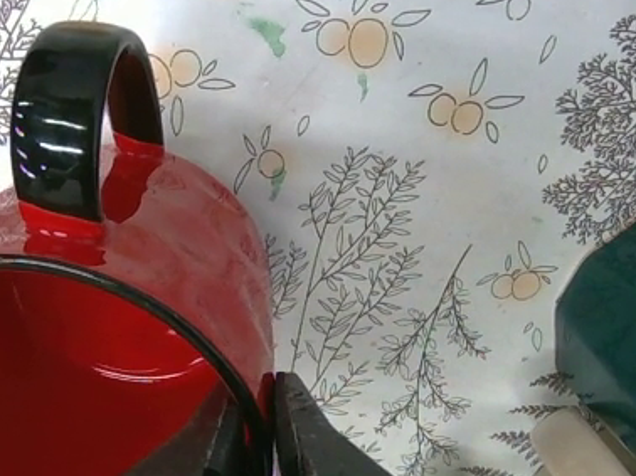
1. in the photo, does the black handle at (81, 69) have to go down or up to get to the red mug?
down
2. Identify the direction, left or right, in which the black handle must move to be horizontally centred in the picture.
right
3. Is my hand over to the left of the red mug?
no
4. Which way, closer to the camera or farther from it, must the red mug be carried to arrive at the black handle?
closer
